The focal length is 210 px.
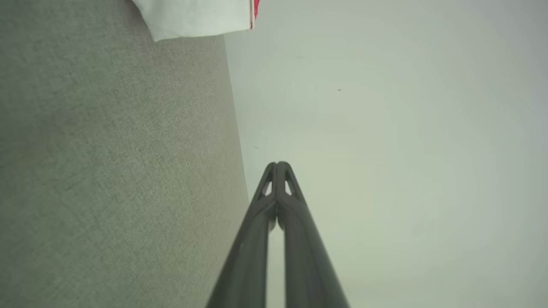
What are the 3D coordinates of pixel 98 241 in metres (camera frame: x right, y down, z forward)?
(-0.116, 0.051, 0.130)

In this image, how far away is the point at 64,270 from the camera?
0.362 feet

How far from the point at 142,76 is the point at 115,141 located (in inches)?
2.27

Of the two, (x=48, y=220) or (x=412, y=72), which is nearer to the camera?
(x=48, y=220)

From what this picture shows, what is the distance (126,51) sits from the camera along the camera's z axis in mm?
143

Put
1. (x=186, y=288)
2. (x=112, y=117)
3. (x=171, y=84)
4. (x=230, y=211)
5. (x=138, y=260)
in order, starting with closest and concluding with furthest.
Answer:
(x=112, y=117)
(x=138, y=260)
(x=171, y=84)
(x=186, y=288)
(x=230, y=211)

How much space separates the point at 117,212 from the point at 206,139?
151 mm

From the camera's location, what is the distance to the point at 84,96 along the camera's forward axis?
0.117 m

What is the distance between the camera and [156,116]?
17.6cm

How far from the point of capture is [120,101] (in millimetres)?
141

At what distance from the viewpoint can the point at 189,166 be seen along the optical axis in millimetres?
231

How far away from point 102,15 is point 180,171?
138mm

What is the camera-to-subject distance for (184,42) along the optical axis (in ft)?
0.730

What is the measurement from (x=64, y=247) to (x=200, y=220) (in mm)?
152

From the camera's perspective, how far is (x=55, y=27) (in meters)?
0.099

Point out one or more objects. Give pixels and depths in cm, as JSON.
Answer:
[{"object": "garment", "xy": [194, 19], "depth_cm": 13.8}]

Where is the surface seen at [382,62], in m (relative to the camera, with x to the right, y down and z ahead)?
(0.245, -0.231, 0.458)

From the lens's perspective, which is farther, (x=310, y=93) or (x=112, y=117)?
(x=310, y=93)
